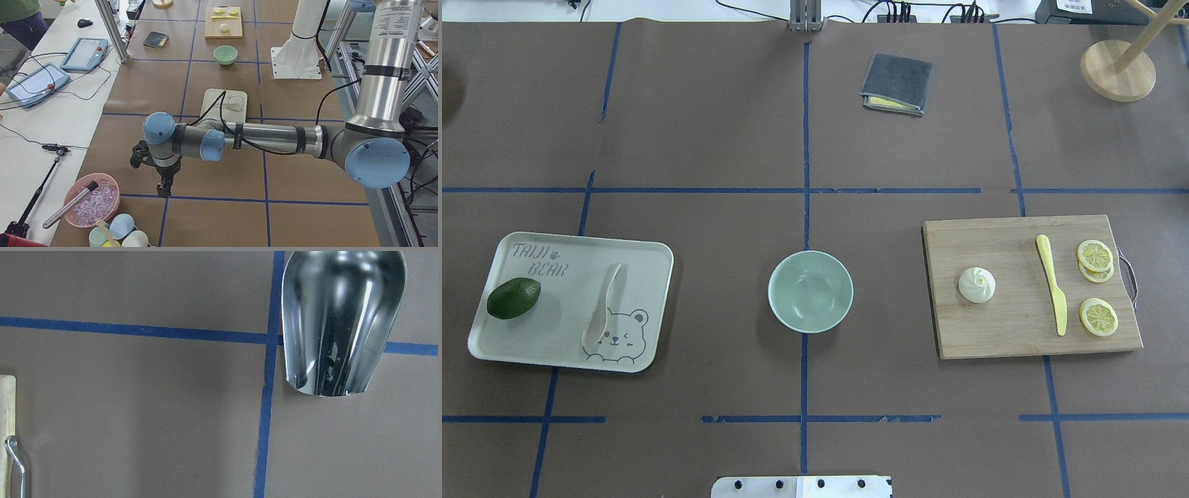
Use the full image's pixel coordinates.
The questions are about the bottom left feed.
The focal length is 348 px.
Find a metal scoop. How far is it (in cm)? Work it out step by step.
Pixel: (342, 317)
Endpoints: (281, 292), (402, 292)
Apparent size = 402 - 281 = 121 px
Actual size: about 9.7 cm
Distance from the camera = focal length * actual size / apparent size = 348 * 9.7 / 121 = 27.9 cm
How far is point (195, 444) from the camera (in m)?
0.34
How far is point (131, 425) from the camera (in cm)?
35.0
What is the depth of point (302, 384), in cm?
31.6
